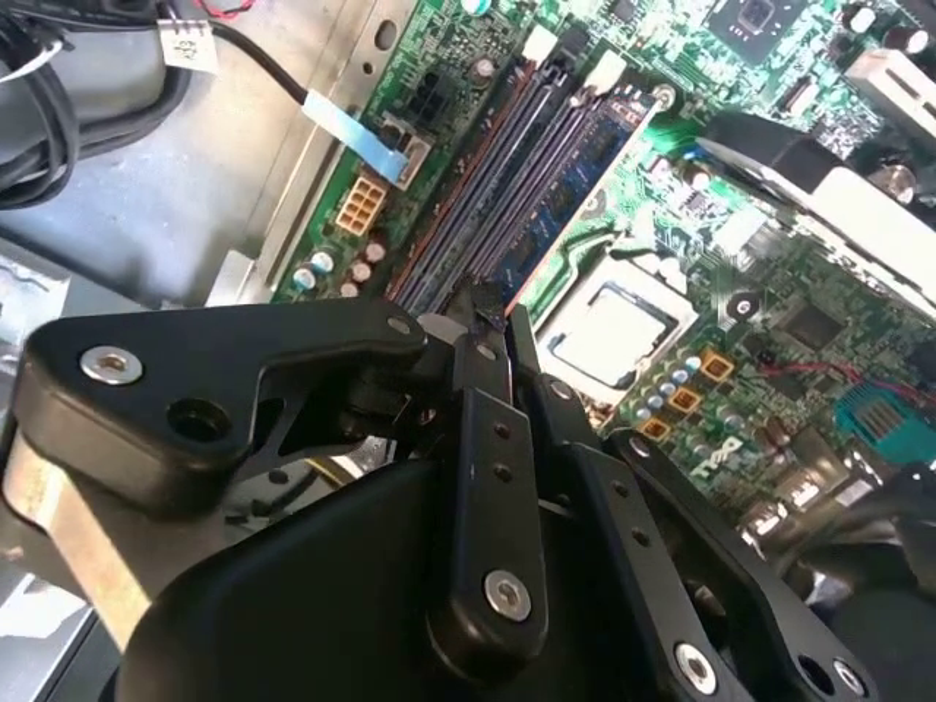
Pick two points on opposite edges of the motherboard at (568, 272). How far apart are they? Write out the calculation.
Real span: about 18.6 cm
Endpoints: (291, 272), (926, 272)
Span in pixels = 926 - 291 = 635 px
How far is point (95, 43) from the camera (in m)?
0.19
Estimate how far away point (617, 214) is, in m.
0.20
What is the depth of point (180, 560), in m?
0.06
